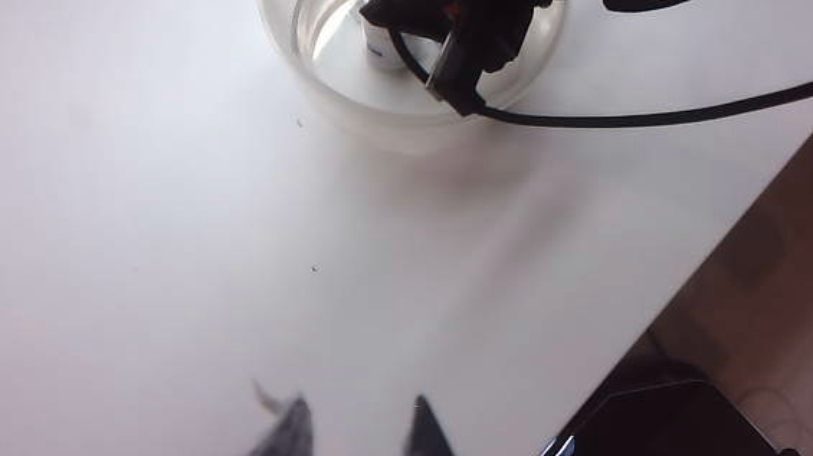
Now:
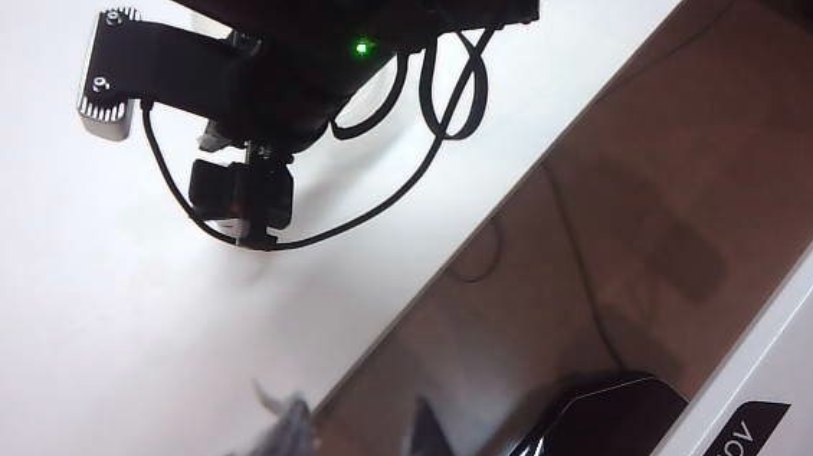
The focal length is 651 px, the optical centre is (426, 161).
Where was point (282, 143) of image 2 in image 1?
moved
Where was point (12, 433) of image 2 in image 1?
out of view
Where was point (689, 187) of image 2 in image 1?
hidden
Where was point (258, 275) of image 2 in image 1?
hidden
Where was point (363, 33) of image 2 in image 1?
moved
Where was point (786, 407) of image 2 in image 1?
out of view
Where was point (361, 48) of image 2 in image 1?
moved
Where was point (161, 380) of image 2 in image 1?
out of view
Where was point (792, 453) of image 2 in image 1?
out of view
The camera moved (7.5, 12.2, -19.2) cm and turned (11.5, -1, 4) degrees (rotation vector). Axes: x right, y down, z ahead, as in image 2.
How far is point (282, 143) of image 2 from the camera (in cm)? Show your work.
Match in image 1: it moved, so can't triangulate
Estimated depth ≈ 38.2 cm
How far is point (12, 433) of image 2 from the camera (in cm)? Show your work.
Match in image 1: out of view, so can't triangulate
Estimated depth ≈ 43.6 cm
